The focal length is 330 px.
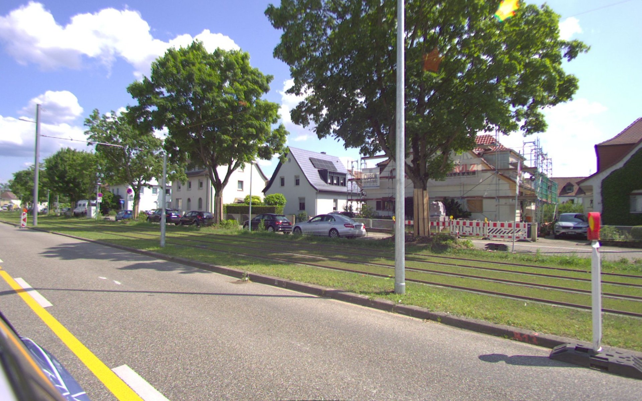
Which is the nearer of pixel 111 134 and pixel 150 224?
pixel 150 224

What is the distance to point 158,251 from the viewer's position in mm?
11646

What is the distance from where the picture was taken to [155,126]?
23001 mm

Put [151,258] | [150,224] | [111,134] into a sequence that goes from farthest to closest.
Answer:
[111,134]
[150,224]
[151,258]

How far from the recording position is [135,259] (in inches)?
408

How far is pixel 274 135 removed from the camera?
1082 inches

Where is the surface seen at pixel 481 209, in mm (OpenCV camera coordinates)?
(13131, 733, 26456)

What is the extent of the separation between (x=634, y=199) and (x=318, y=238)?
66.8 ft

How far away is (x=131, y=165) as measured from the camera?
131 ft

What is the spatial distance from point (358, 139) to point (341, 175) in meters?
27.7

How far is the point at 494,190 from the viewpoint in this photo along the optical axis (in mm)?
25739

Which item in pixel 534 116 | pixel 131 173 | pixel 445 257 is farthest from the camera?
pixel 131 173

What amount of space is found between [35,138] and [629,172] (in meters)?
43.7

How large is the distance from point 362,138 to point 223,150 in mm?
12668

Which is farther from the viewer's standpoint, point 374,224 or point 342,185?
point 342,185

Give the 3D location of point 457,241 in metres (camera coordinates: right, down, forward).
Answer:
(6.00, 1.73, 14.12)

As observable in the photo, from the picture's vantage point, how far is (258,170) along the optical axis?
5485 centimetres

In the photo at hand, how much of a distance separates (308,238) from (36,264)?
10981 millimetres

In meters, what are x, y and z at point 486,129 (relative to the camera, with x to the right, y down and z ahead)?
(5.92, -2.35, 11.60)

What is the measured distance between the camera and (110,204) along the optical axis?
222ft

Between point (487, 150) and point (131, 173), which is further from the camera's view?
point (131, 173)

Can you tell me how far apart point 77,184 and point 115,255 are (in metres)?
51.3

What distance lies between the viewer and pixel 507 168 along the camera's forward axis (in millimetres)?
26221
